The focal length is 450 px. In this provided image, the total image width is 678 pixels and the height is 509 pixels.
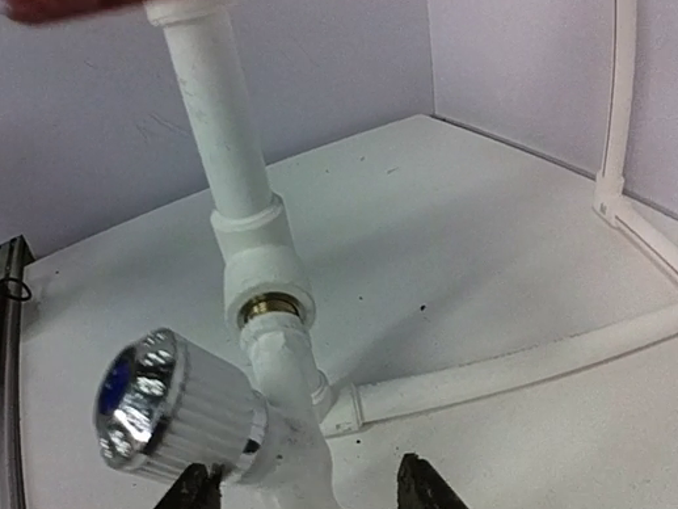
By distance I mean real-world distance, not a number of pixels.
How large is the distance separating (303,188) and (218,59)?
453mm

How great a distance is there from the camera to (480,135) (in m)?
0.68

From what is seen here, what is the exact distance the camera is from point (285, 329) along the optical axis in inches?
6.54

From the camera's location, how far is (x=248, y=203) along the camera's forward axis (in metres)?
0.18

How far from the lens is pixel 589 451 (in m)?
0.25

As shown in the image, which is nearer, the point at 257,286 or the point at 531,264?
the point at 257,286

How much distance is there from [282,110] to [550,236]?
1.417ft

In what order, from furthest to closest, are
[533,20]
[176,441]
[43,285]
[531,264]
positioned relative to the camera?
1. [533,20]
2. [43,285]
3. [531,264]
4. [176,441]

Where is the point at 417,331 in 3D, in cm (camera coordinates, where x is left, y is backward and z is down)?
(-6.5, -36.6, 6.3)

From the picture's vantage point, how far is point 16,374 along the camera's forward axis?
35.9 cm

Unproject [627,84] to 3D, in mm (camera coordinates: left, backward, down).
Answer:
(-293, -372, -169)

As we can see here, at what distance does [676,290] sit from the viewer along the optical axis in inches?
13.86

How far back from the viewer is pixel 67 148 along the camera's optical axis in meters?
0.53

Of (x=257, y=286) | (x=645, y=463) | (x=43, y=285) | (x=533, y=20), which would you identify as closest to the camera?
(x=257, y=286)

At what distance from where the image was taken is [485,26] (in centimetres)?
62.5

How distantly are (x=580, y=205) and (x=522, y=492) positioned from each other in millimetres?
367

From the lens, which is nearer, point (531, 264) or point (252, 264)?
point (252, 264)

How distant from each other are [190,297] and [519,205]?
0.38m

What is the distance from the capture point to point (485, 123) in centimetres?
71.5

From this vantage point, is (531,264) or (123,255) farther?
(123,255)

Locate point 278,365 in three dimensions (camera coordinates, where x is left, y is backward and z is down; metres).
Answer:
(0.020, -0.150, 0.038)

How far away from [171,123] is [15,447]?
0.46 meters

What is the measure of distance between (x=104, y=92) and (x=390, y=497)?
22.51 inches
